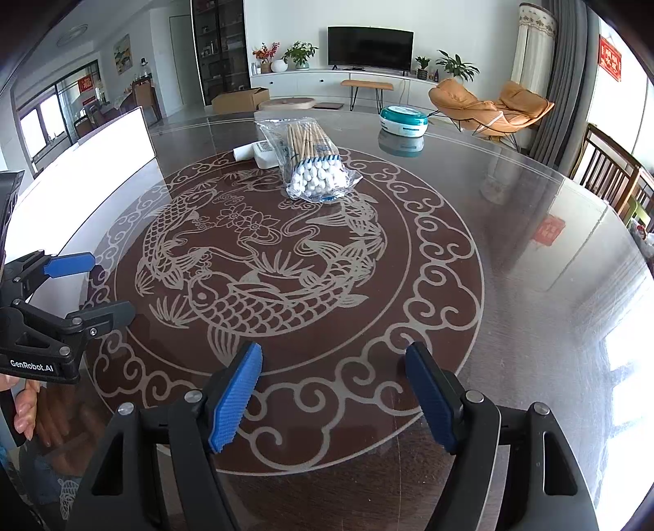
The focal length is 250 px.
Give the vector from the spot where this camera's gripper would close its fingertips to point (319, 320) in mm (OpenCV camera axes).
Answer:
(-8, -15, 6)

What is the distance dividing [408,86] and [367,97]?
1.498 feet

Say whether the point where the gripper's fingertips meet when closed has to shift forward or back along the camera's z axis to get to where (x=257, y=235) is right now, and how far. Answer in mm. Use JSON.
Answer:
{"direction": "forward", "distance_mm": 47}

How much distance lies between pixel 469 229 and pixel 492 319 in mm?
84

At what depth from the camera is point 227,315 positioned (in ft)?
0.444

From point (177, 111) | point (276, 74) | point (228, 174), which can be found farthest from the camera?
point (177, 111)

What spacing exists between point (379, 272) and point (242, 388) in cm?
10.4

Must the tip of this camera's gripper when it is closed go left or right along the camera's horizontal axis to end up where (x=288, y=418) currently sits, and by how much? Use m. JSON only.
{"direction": "left", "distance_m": 0.021}

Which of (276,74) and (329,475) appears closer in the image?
(329,475)

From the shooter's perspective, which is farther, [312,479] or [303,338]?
[303,338]

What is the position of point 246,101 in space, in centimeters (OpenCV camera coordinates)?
(-91.5, -192.9, 209.2)

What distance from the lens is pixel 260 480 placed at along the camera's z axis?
83mm

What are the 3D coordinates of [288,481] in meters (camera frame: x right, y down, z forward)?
(-0.019, 0.088, 0.083)

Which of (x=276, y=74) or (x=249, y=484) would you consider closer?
(x=249, y=484)

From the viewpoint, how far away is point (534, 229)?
0.188 meters

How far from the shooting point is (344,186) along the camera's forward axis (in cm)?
19.6

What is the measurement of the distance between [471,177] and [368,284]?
204 mm

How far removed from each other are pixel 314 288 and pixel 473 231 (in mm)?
138

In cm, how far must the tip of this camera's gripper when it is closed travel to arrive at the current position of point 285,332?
2.7

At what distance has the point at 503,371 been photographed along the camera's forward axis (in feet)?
0.364

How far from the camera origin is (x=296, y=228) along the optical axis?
0.590 ft

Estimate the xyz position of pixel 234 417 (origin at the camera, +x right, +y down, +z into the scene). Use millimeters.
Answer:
(-34, 48, 75)

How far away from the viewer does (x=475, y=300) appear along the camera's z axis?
5.54 inches

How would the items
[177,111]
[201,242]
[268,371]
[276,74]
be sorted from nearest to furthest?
[268,371], [201,242], [276,74], [177,111]

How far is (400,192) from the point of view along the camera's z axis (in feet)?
0.694

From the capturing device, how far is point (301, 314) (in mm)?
137

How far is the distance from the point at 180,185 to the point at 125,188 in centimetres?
12.7
